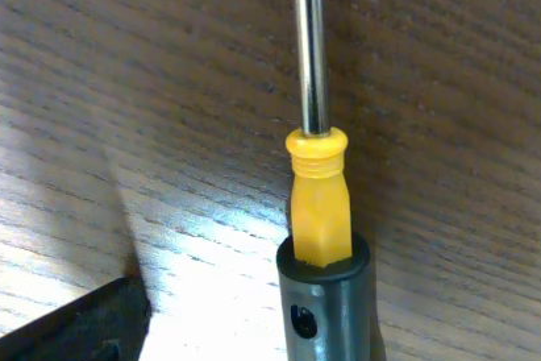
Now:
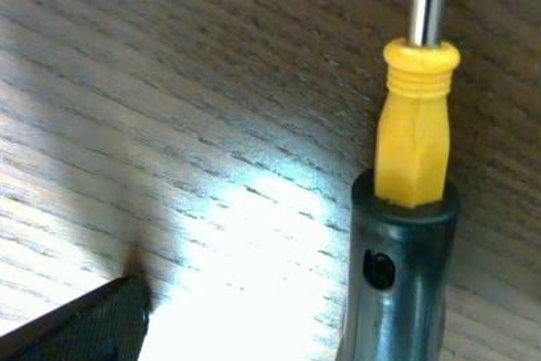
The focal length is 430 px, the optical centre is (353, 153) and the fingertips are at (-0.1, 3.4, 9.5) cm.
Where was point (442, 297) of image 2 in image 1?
[370, 331]
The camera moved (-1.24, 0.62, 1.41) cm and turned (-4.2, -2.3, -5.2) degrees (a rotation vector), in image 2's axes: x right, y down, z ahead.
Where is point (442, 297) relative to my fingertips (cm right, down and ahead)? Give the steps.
In image 1: (370, 331)
Lens distortion: small
With the camera's turn undone = (370, 331) rotated by (4.2, 2.3, 5.2) degrees = (372, 297)
Parallax in x = 372 - 442 = -70 px
Pixels from centre = 372 - 353 = 19 px
Depth = (focal length * move right - pixels from centre * move ahead) / parallax = (430 * (-1.24) - 19 * 1.41) / (-70) = (-533.2 - 26.79) / (-70) = -559.99 / (-70) = 8.0 cm
Right of the camera = (x - centre x) * depth / focal length = (442 - 353) * 8.0 / 430 = 1.7 cm
Down from the camera = (y - centre y) * depth / focal length = (297 - 153) * 8.0 / 430 = 2.7 cm
From the fingertips = (right, down, depth) - fingertips = (1.7, 2.7, 8.0) - (-0.1, 3.4, 9.5) = (1.8, -0.7, -1.5) cm
Between the fingers? maybe
